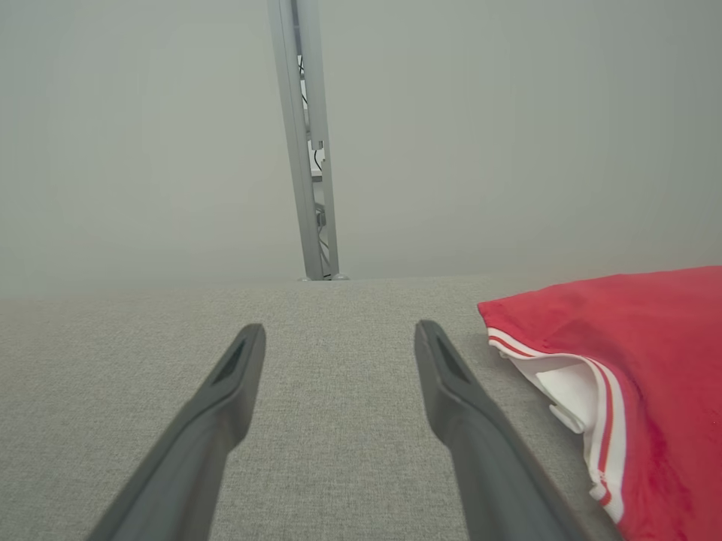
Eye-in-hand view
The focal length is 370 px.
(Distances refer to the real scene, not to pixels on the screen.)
dist the point at column 317, row 370 to the point at column 113, row 475	0.149 m.
the point at column 317, row 370 depth (from camera)	0.284 m.
the point at column 274, row 170 z distance from camera	0.675 m.
the point at column 368, row 213 range from camera	0.704 m.
depth of the point at column 218, row 116	0.644 m.
farther one between the point at column 113, row 475 and the point at column 643, row 129	The point at column 643, row 129.
camera-to-point at column 290, row 185 distance	0.685 m.
true distance the point at column 290, row 185 to the point at column 643, row 129	0.585 m.
